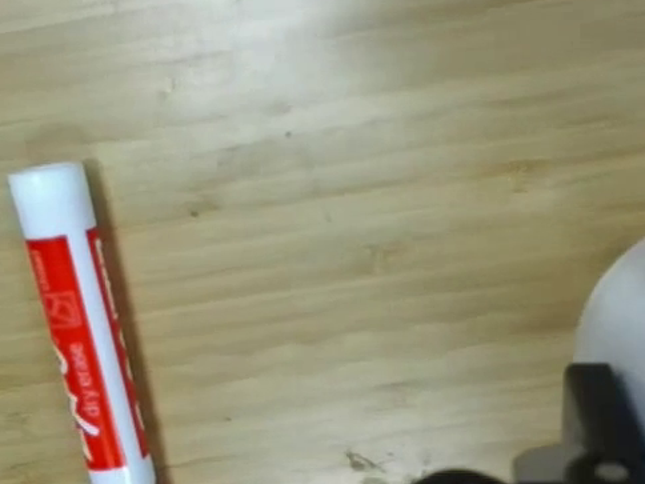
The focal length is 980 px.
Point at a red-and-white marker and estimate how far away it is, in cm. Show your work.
Location: (51, 190)
Opposite edges: (66, 385), (129, 369)
Apparent size = √((129 - 66)² + (385 - 369)²) = 65 px
Physical size ≈ 1.7 cm
Depth = focal length · physical size / apparent size = 980 · 1.7 / 65 = 25.6 cm
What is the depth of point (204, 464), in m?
0.29
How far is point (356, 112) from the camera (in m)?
0.26
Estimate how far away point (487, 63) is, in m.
0.25
